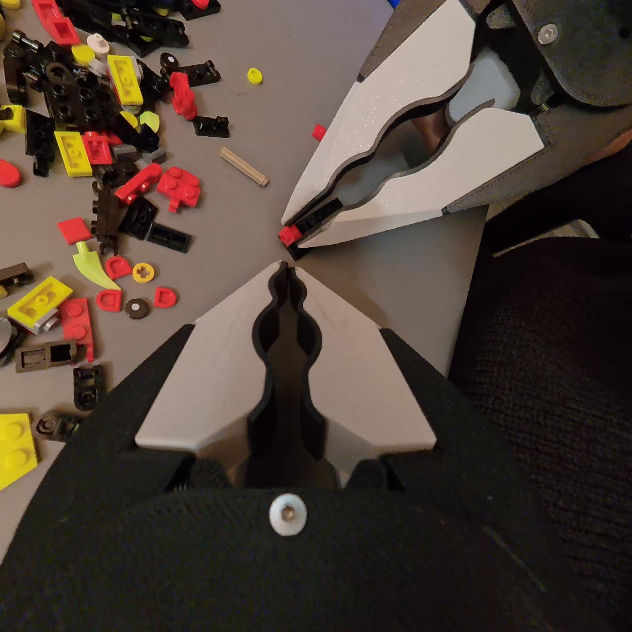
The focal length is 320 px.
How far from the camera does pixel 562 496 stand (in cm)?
15.1

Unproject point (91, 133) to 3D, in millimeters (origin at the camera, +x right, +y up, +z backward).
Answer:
(-84, 69, -108)

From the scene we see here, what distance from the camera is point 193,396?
0.073 metres

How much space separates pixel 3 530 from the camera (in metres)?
0.088

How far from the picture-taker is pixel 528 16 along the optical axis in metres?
0.106

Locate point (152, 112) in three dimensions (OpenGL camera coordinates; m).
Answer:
(-0.070, 0.087, -0.124)

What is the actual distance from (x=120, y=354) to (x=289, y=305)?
0.244ft

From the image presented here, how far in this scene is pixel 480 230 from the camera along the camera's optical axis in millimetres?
268

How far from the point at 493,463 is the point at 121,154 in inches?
6.01

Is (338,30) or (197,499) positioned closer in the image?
(197,499)

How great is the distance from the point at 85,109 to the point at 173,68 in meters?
0.051

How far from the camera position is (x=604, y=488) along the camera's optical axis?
0.148 metres

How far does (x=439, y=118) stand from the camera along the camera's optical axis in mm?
169

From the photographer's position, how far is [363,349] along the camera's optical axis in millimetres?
90

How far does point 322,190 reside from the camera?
13.3cm

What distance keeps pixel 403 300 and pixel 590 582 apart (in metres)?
0.140

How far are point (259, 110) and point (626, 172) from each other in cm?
25.8

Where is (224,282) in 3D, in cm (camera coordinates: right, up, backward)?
(-4.1, 1.6, -13.7)

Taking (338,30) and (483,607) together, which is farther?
(338,30)

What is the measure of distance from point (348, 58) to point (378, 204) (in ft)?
0.501
